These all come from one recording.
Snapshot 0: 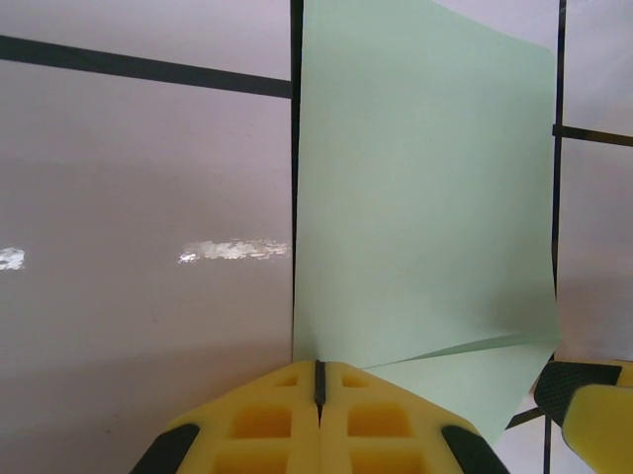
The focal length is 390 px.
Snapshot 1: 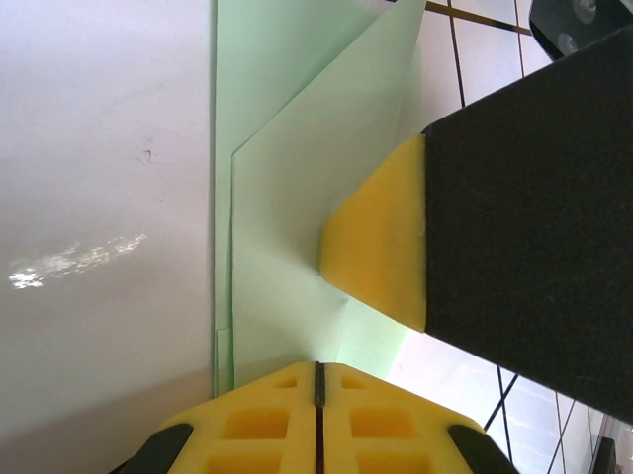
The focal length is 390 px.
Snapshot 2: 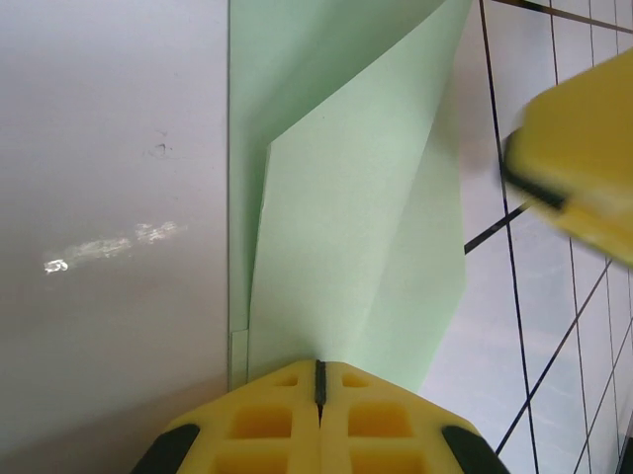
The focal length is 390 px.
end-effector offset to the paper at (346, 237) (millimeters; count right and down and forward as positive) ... [7, -28, 21]
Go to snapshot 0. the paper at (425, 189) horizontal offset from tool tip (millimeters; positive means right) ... 29
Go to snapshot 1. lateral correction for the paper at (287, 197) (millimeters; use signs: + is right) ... -9
